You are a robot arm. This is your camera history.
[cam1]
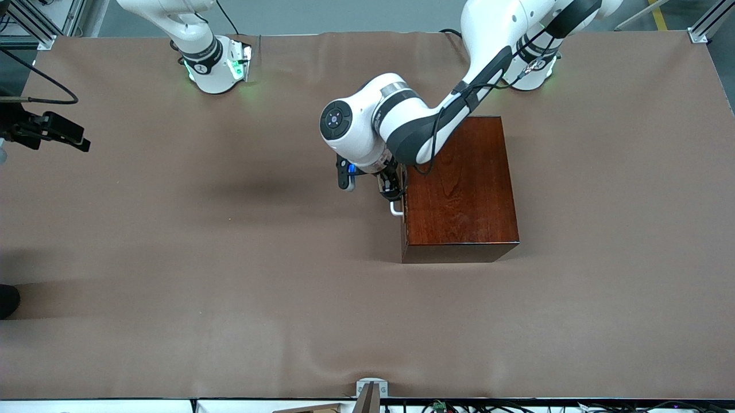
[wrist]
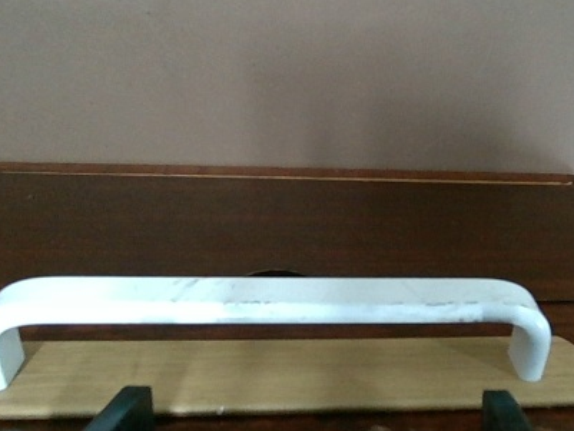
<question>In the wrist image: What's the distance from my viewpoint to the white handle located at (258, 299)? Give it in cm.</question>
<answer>The camera depth at the white handle located at (258, 299) is 15.3 centimetres.</answer>
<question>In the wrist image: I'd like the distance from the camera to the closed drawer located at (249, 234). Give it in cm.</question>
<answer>In camera coordinates, the closed drawer located at (249, 234) has a depth of 25.4 centimetres.</answer>
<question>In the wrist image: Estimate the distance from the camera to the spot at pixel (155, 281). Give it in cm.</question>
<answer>The distance between the lens and the spot at pixel (155, 281) is 16.0 centimetres.</answer>
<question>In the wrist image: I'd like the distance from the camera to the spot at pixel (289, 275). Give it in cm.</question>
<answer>Measured from the camera, the spot at pixel (289, 275) is 22.6 centimetres away.</answer>
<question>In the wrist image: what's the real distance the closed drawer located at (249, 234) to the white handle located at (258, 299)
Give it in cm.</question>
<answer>The actual distance between the closed drawer located at (249, 234) and the white handle located at (258, 299) is close to 10.2 centimetres.</answer>
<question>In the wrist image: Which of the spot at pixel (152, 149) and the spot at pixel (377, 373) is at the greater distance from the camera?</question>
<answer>Between the spot at pixel (152, 149) and the spot at pixel (377, 373), the greater distance from the camera belongs to the spot at pixel (152, 149).</answer>
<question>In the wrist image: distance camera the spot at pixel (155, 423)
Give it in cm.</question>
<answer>From where the picture was taken, the spot at pixel (155, 423) is about 16.3 centimetres away.</answer>
